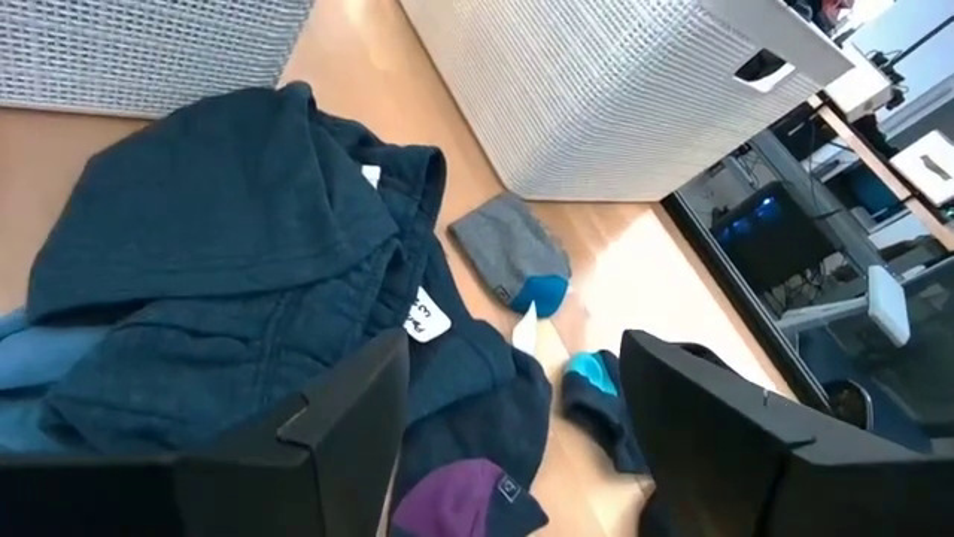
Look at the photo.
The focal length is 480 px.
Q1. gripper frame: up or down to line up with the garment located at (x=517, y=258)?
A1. Down.

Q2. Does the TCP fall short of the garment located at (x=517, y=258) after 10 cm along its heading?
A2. Yes.

